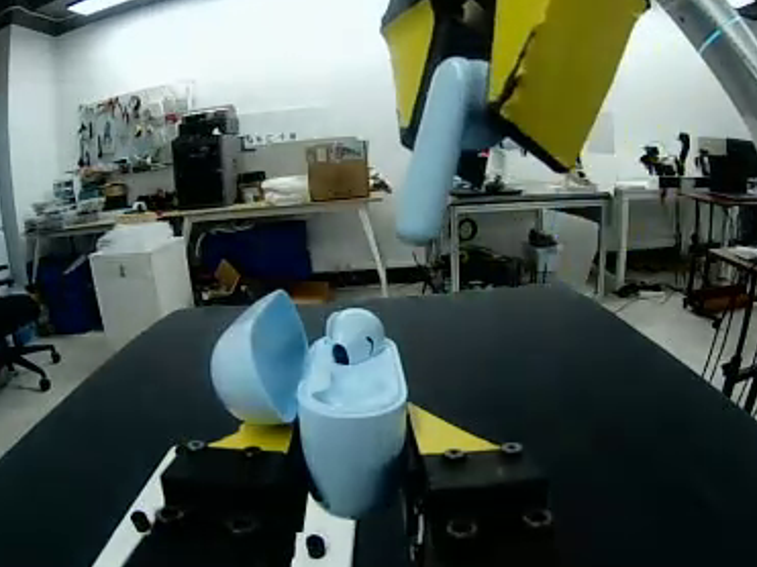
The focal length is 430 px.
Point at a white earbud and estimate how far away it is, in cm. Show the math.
Position in the image: (356, 333)
Opposite edges: (330, 342), (383, 326)
Apparent size = √((383 - 330)² + (342 - 326)²) = 55 px
Real size ≈ 1.4 cm
Distance from the camera = focal length × real size / apparent size = 430 × 1.4 / 55 = 10.9 cm
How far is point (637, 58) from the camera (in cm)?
268.8
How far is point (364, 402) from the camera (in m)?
0.085
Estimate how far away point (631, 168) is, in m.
2.818
